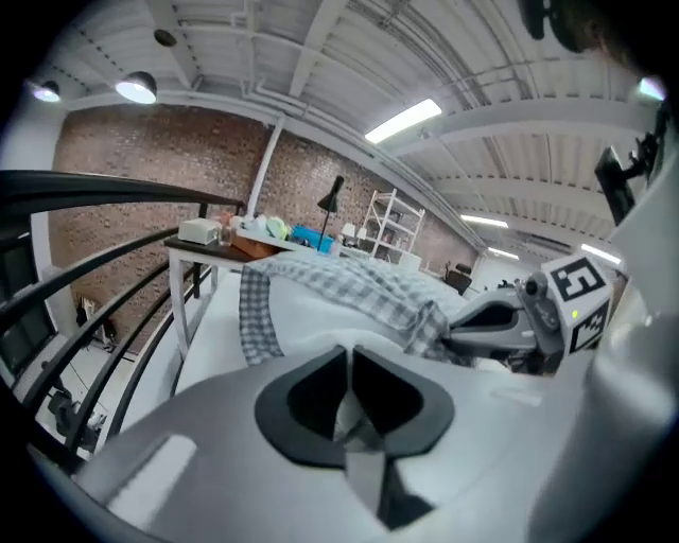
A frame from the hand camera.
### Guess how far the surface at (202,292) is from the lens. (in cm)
roughly 119.3 centimetres

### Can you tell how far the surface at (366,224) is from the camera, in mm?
roughly 3352 millimetres

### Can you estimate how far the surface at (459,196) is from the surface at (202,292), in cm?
roughly 538.9 centimetres

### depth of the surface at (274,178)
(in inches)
roughly 94.0 inches

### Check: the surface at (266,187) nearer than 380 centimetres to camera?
yep

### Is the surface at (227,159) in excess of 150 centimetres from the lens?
yep

